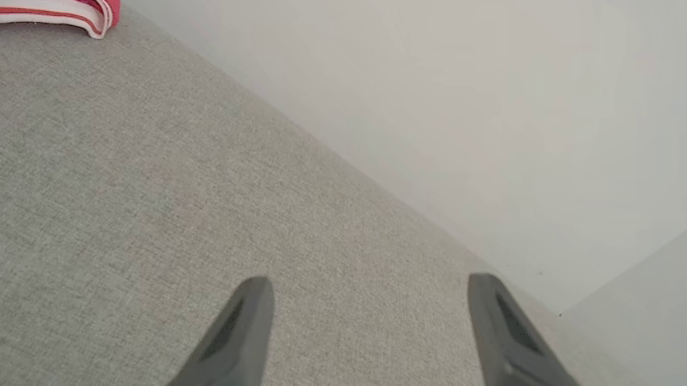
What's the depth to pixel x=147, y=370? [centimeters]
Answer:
19.7 centimeters, roughly.
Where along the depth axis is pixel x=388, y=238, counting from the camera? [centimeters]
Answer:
Estimated at 38.7 centimeters.
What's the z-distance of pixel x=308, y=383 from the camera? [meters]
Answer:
Approximately 0.236 meters.
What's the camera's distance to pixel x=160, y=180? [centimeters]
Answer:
Its depth is about 27.4 centimeters.
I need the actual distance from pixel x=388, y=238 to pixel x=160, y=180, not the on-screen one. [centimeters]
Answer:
About 18.0 centimeters.
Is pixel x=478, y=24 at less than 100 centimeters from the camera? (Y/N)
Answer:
Y.
